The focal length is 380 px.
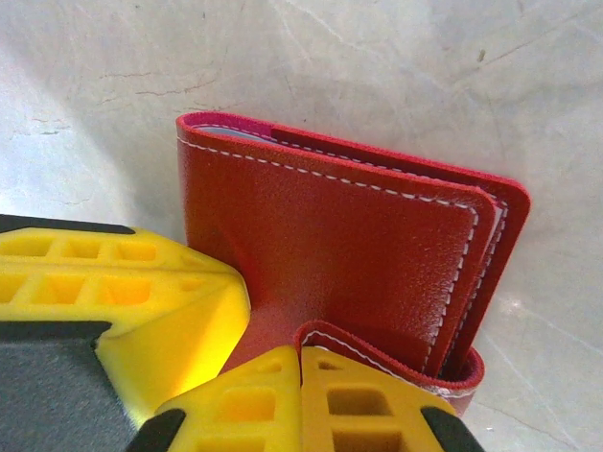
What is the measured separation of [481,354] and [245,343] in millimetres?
62

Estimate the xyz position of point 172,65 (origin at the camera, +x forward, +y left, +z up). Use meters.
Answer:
(0.098, 0.034, 0.042)

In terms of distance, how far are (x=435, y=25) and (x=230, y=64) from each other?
0.155ft

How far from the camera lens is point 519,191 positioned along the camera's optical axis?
0.07 meters

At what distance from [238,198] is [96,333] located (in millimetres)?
39

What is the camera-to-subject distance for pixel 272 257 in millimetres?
89

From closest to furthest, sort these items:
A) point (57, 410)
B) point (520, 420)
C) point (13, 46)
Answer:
point (57, 410)
point (520, 420)
point (13, 46)

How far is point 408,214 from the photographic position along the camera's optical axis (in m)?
0.07

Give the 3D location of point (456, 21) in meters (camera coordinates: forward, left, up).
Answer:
(0.068, -0.028, 0.037)

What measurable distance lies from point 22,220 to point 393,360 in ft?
0.33

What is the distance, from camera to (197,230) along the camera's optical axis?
98 mm

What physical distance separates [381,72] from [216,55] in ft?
0.14

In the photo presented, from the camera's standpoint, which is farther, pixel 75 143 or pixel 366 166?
pixel 75 143

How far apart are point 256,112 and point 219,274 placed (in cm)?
4.1

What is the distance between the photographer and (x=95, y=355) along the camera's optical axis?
0.218 feet

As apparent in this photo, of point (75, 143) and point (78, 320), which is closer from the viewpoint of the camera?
point (78, 320)

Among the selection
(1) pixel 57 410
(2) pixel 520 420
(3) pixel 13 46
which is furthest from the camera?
(3) pixel 13 46

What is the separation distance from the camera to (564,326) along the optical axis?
82 mm

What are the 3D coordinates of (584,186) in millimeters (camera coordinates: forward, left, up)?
(70, -52, 7)

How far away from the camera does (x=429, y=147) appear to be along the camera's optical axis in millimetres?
79

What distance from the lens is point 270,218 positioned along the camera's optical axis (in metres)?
0.09

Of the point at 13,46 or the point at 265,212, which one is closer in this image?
the point at 265,212

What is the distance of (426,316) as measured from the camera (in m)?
0.08
